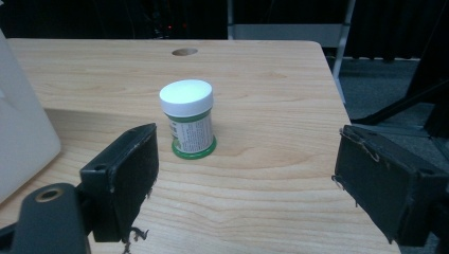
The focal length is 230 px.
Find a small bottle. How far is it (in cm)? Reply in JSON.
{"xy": [185, 96], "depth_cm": 16.6}
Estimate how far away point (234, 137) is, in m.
0.21
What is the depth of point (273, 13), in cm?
170.9
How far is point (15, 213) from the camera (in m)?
0.15
